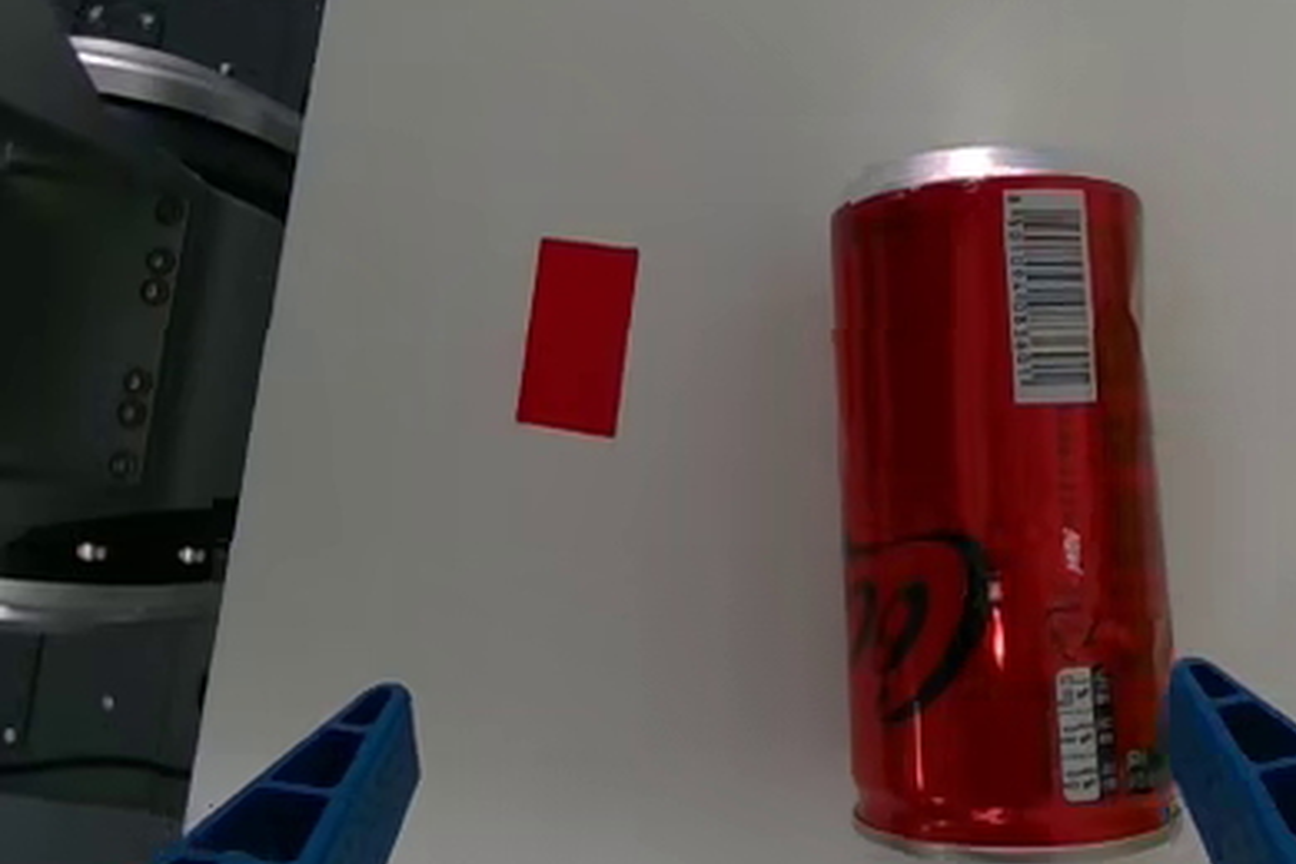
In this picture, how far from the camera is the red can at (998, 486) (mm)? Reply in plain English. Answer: Looking through the camera, the red can at (998, 486) is about 190 millimetres away.
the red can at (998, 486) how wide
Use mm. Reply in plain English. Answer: Width-wise, the red can at (998, 486) comes in at 47 millimetres.
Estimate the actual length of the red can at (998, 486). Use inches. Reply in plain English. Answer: At full length, the red can at (998, 486) measures close to 4.1 inches.
